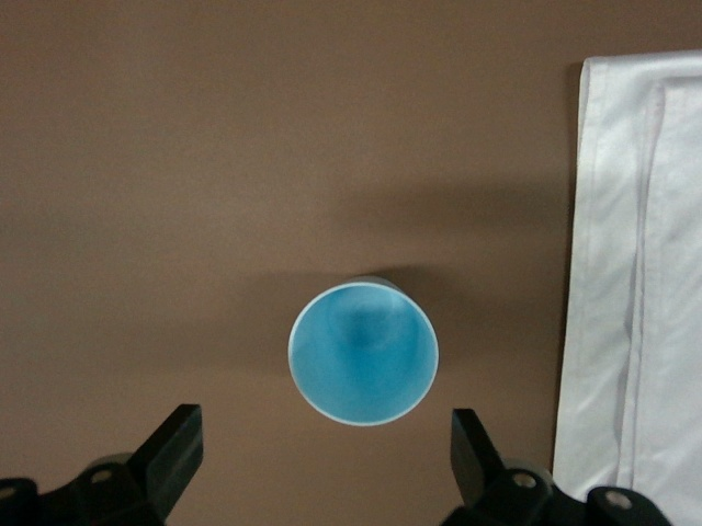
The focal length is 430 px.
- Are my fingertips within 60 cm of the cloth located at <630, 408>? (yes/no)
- yes
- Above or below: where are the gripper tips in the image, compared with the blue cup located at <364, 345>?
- below
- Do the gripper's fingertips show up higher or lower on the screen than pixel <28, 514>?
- higher
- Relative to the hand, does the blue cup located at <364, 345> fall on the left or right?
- right
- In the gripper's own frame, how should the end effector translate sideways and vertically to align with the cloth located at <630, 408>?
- right: 20.1 cm / down: 4.6 cm
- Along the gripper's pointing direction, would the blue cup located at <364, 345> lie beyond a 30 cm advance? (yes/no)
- no
